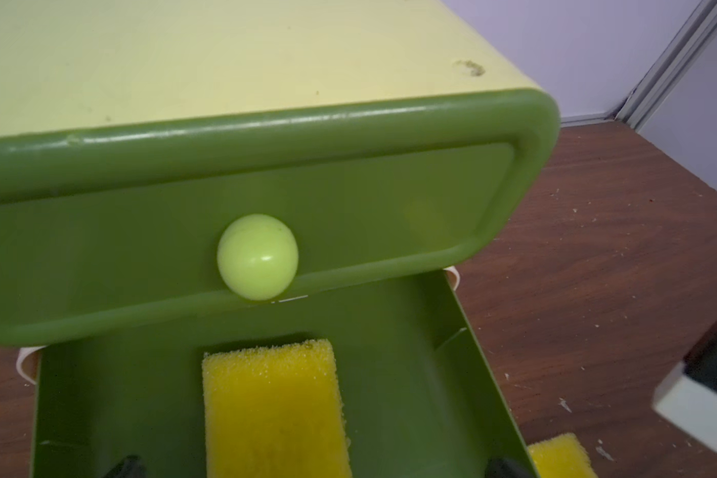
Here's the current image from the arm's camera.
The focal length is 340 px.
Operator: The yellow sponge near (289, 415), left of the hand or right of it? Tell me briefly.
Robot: Easy: left.
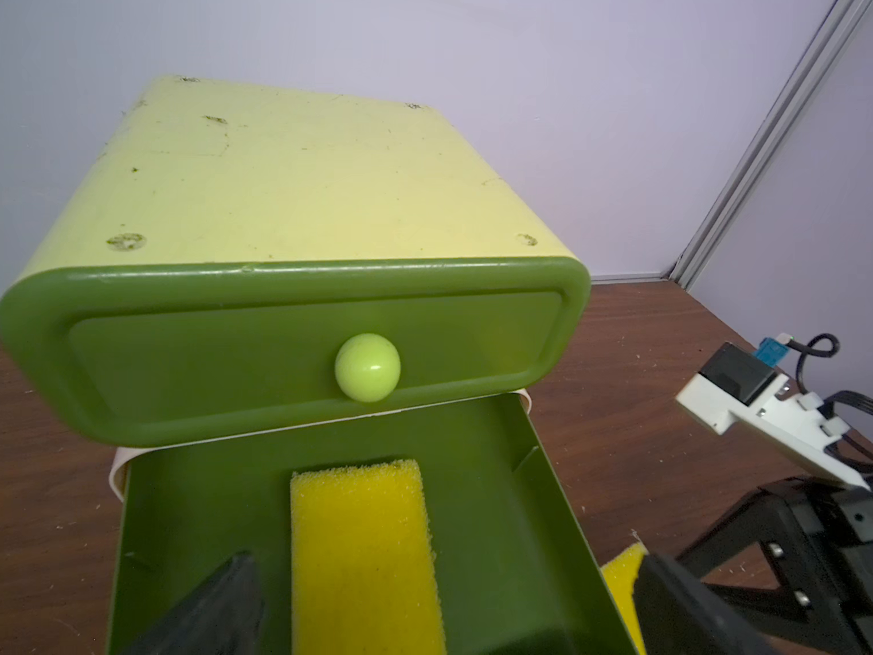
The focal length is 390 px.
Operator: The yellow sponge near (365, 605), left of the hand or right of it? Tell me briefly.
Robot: Easy: left.
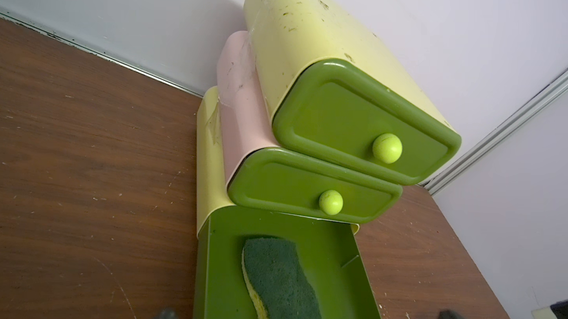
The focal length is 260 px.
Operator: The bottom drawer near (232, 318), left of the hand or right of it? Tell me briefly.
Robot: Easy: left.
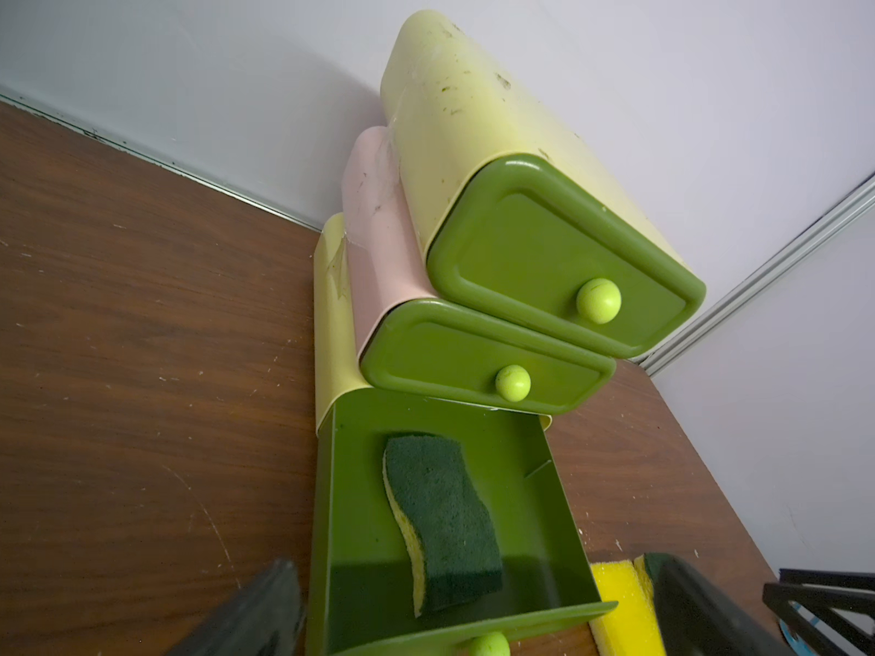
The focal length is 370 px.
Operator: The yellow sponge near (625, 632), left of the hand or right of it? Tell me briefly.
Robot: Easy: right.
